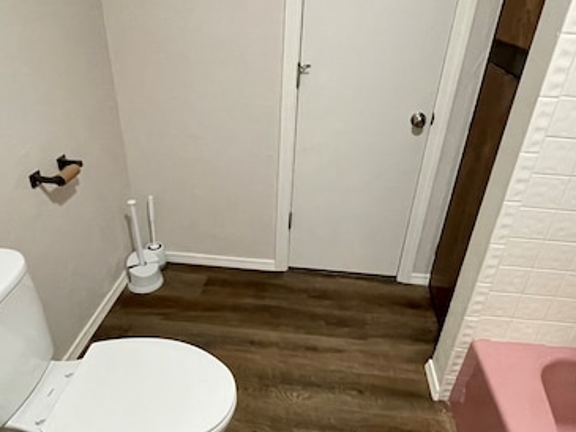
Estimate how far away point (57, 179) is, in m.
1.370
